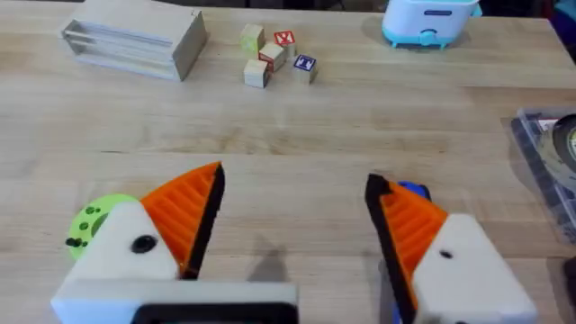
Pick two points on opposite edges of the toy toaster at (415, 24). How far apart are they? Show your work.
True span ≈ 12.7 cm
Opposite edges: (382, 24), (464, 24)
Span in the image = 464 − 382 = 82 px
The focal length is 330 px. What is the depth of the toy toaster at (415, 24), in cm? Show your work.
Depth = focal length × true span / span in the image = 330 × 12.7 / 82 = 51.1 cm
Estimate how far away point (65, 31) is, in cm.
49.2
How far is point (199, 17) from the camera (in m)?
0.53
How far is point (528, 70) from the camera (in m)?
0.56
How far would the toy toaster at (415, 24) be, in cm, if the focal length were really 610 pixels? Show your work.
Depth = focal length × true span / span in the image = 610 × 12.7 / 82 = 94.5 cm
